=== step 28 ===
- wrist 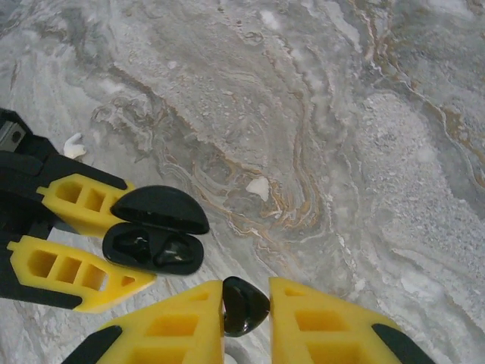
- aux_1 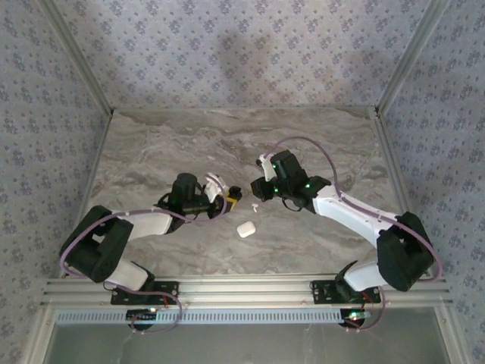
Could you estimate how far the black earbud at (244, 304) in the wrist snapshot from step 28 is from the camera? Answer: 0.090 m.
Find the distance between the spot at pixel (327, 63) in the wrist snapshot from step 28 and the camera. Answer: 0.265 m.
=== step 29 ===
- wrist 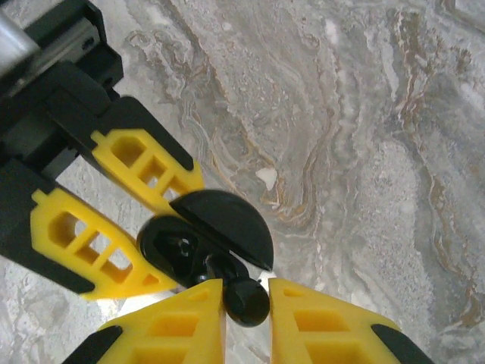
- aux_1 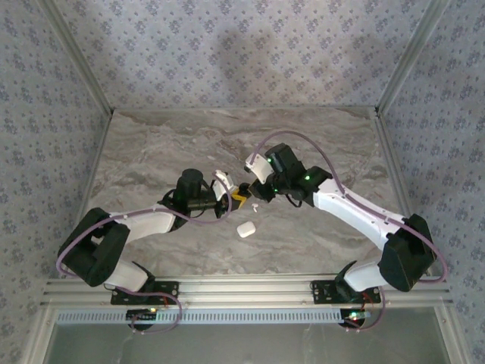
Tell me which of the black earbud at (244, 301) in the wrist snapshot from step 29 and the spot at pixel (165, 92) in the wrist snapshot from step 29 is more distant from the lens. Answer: The spot at pixel (165, 92) in the wrist snapshot from step 29.
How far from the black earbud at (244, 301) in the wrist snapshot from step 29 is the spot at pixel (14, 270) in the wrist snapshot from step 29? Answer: 0.270 m.
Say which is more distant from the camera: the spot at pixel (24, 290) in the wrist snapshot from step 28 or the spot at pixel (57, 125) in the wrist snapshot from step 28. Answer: The spot at pixel (57, 125) in the wrist snapshot from step 28.
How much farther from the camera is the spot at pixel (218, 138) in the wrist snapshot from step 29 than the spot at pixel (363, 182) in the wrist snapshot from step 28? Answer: 0.063 m.
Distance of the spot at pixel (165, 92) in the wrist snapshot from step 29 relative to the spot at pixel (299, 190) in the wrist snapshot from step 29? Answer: 0.169 m.
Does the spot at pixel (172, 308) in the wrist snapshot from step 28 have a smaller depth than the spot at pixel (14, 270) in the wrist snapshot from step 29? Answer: Yep.
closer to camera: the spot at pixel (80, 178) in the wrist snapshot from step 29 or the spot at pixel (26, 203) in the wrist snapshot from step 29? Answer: The spot at pixel (26, 203) in the wrist snapshot from step 29.
